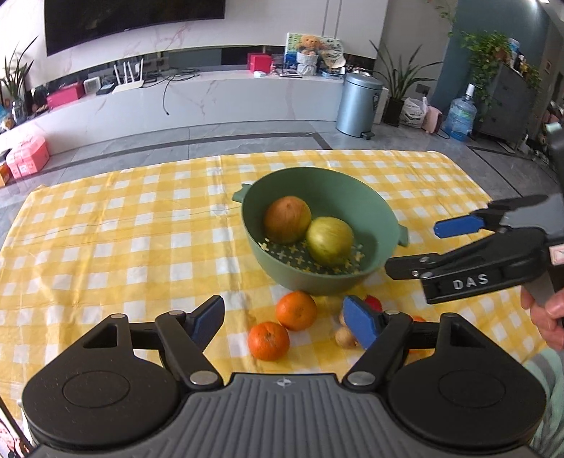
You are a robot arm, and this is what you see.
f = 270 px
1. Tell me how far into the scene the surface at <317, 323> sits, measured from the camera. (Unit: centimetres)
30.2 centimetres.
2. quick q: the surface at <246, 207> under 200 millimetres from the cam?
No.
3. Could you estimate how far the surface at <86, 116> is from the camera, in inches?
48.2 inches.
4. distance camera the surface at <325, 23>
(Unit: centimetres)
145.9 centimetres.
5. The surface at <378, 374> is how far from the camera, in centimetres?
6.0 centimetres.
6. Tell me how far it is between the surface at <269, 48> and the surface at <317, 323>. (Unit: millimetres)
1880 millimetres.
